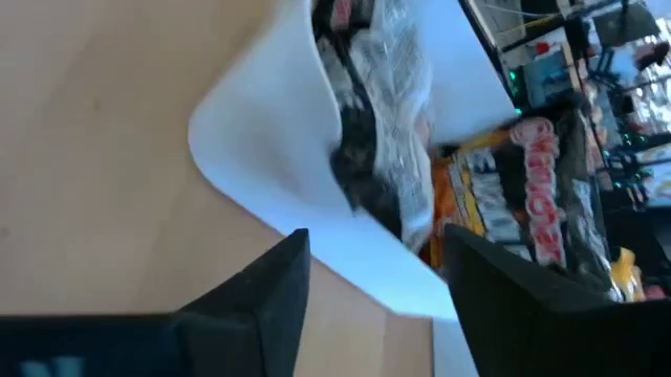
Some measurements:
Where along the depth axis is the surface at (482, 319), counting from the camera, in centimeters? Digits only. 7.8
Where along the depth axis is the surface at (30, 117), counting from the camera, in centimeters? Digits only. 9.9
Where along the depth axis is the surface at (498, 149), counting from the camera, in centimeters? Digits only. 22.1
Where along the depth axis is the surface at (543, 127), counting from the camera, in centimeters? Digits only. 21.1
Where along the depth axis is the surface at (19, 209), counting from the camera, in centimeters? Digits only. 9.2
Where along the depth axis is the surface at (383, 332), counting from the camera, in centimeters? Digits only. 19.6
